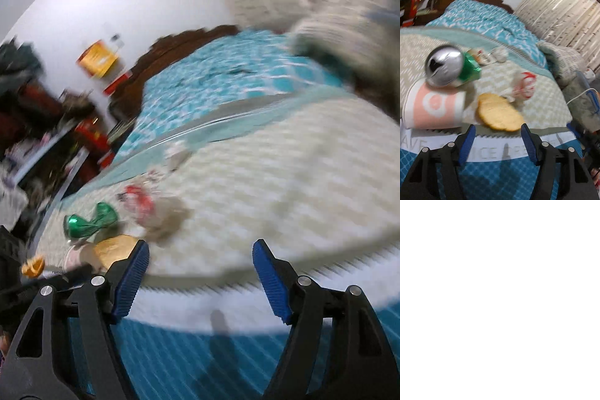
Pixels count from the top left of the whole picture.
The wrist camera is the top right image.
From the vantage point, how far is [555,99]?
1.225 ft

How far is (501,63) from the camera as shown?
0.303m

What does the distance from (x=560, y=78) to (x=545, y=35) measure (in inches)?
43.43

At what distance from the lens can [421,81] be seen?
0.099 metres

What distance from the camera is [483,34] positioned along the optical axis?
0.355 m

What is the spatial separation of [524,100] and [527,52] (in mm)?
468

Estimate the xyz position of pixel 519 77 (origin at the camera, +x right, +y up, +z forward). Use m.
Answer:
(0.039, 0.045, 0.183)

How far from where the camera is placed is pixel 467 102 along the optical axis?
165 mm

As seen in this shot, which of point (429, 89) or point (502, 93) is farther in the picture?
point (502, 93)

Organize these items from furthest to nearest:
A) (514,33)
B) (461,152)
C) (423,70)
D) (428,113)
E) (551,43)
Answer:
(551,43)
(514,33)
(423,70)
(428,113)
(461,152)

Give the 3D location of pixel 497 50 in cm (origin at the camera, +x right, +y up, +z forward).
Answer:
(-0.7, 17.2, 29.9)

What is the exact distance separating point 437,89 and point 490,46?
31.5 cm

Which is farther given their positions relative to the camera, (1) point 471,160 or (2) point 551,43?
(2) point 551,43

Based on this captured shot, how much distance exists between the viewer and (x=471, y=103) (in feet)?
0.549

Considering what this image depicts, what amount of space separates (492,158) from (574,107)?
2.192ft

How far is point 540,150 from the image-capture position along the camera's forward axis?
0.223ft

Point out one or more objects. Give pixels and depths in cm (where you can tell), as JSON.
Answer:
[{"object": "crushed green can", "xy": [447, 66], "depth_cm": 9.2}, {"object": "white cable", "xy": [578, 95]}, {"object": "round yellow biscuit", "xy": [499, 114], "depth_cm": 16.5}, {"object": "crumpled white paper", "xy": [499, 53], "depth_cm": 29.4}, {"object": "blue handle", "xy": [593, 98]}, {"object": "small packet", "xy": [484, 56], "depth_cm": 27.9}]

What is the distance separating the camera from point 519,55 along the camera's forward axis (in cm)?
42.0
